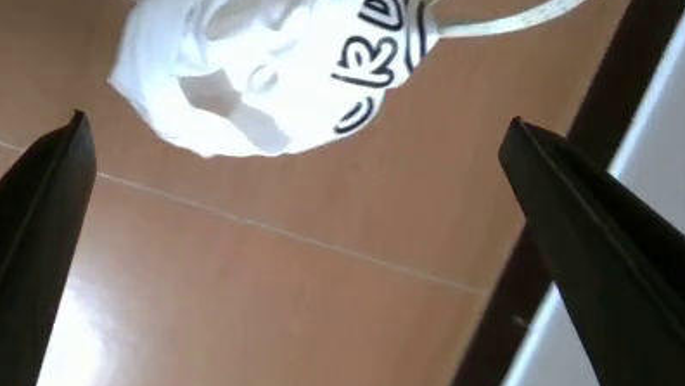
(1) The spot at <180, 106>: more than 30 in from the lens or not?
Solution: No.
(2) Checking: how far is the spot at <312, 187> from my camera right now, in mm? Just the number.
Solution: 717
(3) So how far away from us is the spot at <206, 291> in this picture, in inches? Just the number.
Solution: 27.6
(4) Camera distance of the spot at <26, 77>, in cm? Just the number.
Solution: 58.0
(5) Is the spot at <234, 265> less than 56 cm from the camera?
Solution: No.
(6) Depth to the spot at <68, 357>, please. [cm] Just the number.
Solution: 65.7
